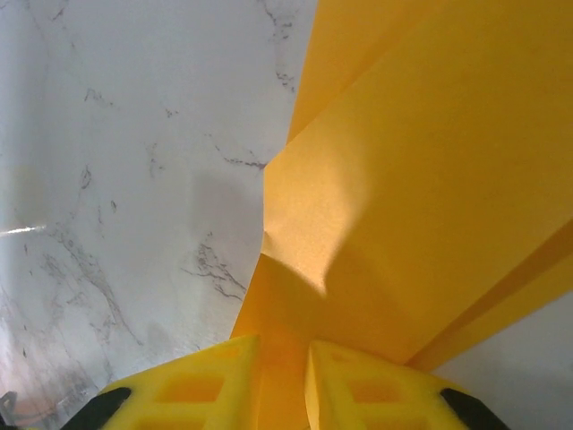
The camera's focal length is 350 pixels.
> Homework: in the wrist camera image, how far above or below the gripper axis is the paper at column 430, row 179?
up by 5.1 cm
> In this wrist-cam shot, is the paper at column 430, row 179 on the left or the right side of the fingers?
right
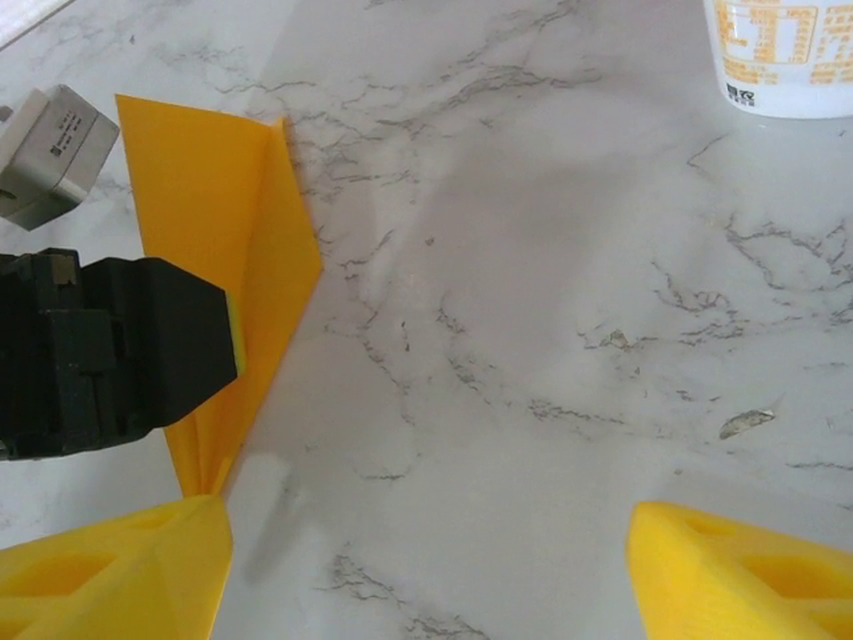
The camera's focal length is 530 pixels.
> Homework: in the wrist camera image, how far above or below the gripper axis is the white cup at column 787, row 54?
up by 7.9 cm
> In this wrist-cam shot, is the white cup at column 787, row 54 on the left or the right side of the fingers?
right
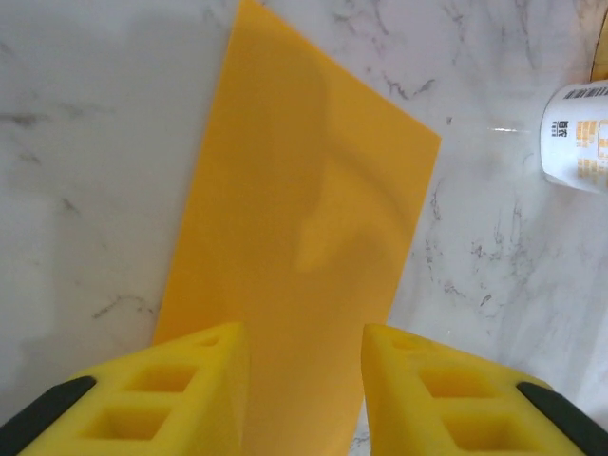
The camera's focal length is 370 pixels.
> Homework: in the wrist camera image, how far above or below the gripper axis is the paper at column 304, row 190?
up by 2.9 cm
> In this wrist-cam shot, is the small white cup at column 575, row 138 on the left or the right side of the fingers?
right
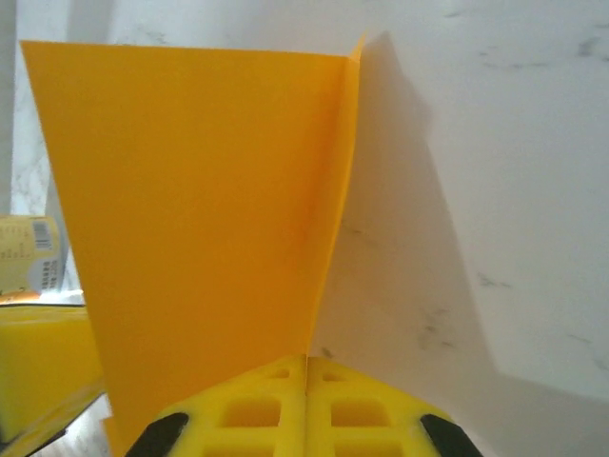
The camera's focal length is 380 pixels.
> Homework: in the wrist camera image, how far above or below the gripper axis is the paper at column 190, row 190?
up by 3.8 cm
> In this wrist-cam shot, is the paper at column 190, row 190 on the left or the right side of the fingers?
left
